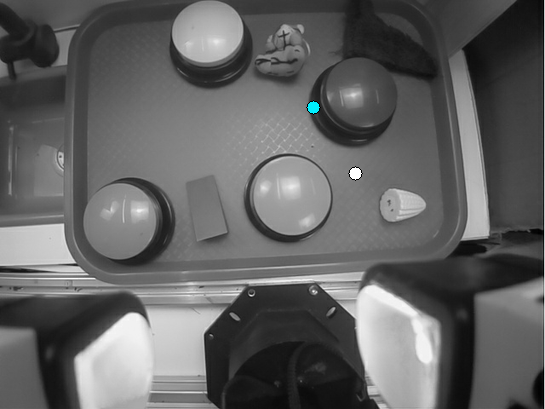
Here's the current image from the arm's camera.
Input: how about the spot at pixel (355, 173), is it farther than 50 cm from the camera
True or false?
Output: false
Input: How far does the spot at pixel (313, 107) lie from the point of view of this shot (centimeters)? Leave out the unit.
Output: 29.1
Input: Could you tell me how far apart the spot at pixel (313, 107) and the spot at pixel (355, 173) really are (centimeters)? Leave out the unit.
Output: 8.2
